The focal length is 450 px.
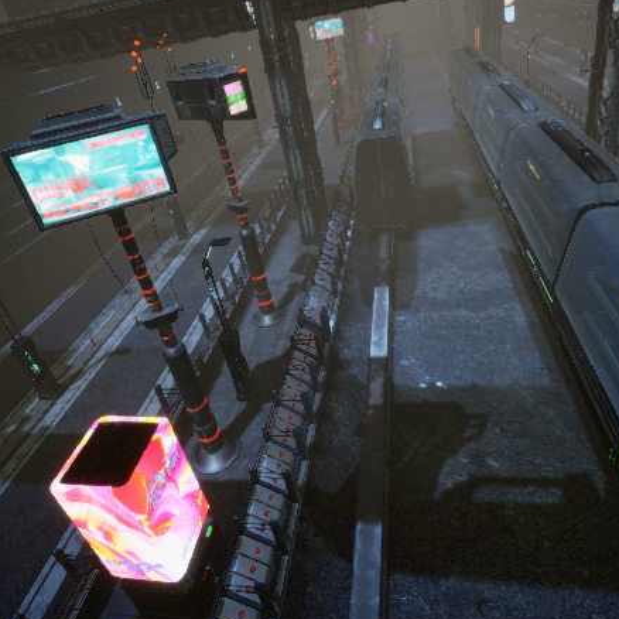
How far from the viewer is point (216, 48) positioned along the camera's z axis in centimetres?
4184

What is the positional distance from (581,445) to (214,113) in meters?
14.1

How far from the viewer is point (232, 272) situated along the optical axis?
20.3 metres

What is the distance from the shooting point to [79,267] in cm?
2481

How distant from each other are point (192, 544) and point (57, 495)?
5688 mm

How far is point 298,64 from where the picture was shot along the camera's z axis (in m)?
19.9

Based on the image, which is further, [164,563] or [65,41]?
[65,41]

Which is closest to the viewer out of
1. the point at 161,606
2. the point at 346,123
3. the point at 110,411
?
the point at 161,606

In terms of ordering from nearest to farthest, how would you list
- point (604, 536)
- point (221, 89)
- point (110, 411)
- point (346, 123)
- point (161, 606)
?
point (161, 606)
point (604, 536)
point (221, 89)
point (110, 411)
point (346, 123)

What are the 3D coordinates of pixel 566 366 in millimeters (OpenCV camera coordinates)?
(8457, 1790, 15141)

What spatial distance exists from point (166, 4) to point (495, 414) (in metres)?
19.0

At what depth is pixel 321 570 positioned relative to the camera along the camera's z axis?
11.4m

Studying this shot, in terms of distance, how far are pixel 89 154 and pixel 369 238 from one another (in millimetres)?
17770

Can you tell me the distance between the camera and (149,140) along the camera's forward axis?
26.8 ft

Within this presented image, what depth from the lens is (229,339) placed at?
13579 mm

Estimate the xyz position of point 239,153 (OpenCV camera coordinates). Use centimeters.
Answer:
(-634, -1430, 3962)

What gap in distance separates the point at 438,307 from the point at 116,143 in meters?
14.3

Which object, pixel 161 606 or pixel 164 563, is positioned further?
pixel 164 563

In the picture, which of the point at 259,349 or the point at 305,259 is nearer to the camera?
the point at 259,349

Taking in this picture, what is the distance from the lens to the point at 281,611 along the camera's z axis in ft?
33.4

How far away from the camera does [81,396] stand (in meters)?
16.7

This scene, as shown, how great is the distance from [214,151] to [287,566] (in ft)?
121

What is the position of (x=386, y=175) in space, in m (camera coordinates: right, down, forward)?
(3.75, -6.57, 21.28)
